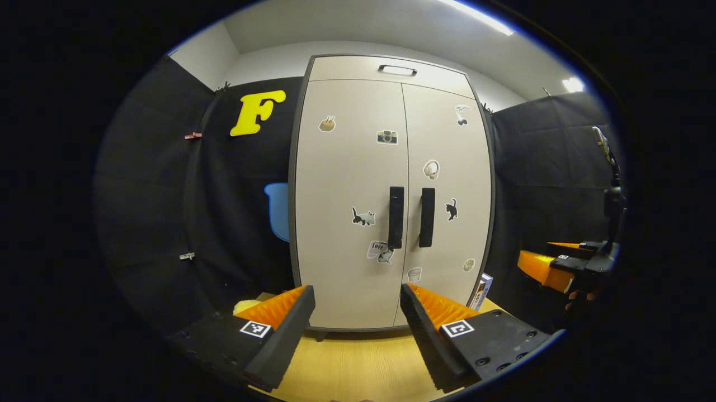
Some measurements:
In this image, the small box at (481,290) is behind the pale double-door shoe cabinet at (347,167) by roughly 3.4 inches.
The depth of the spot at pixel (289,264) is 31.5 inches.
The spot at pixel (316,162) has a depth from the camera of 15.2 inches.
